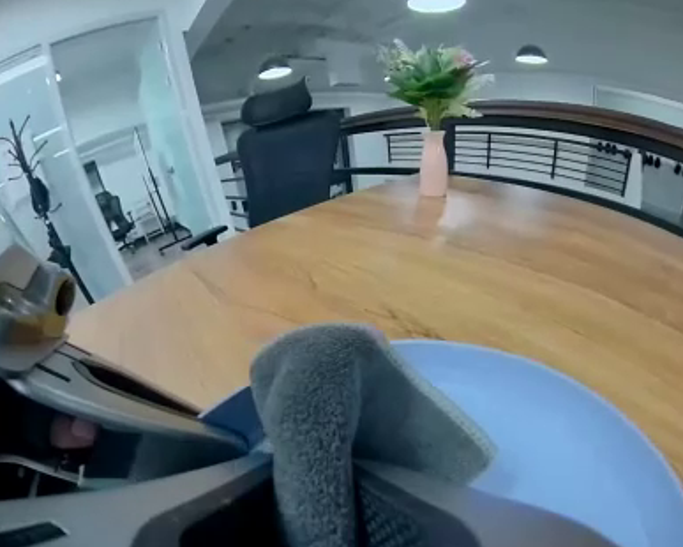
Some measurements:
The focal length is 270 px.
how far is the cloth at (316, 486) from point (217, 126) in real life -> 5.253 metres.
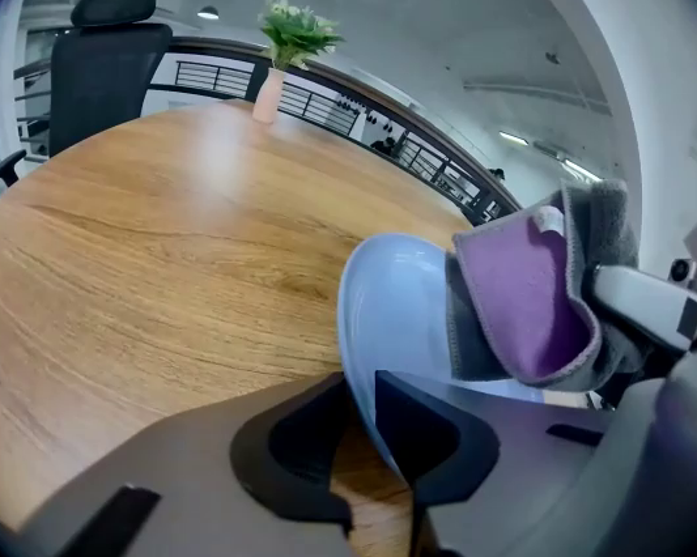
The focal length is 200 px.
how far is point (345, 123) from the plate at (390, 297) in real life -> 5.933 metres.
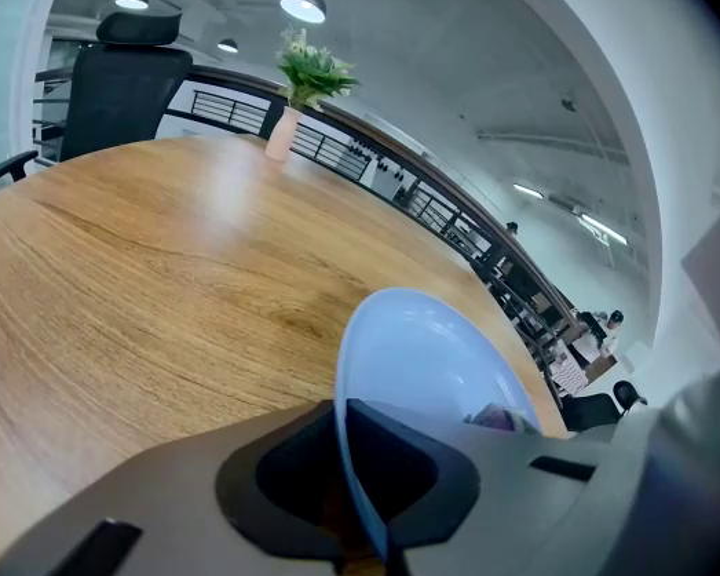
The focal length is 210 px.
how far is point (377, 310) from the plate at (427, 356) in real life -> 0.070 metres.
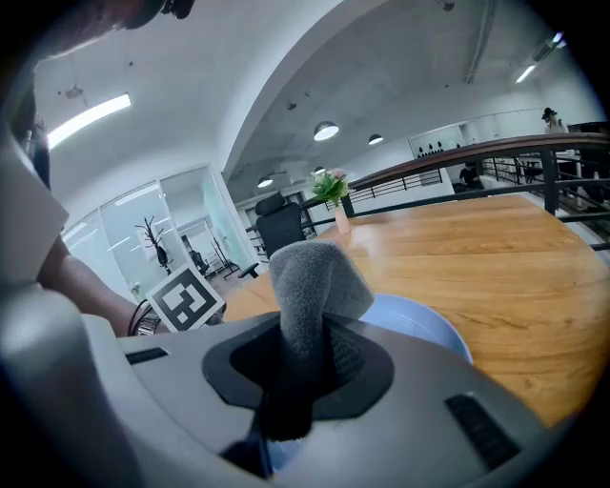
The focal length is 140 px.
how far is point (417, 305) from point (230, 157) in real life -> 2.735 metres.
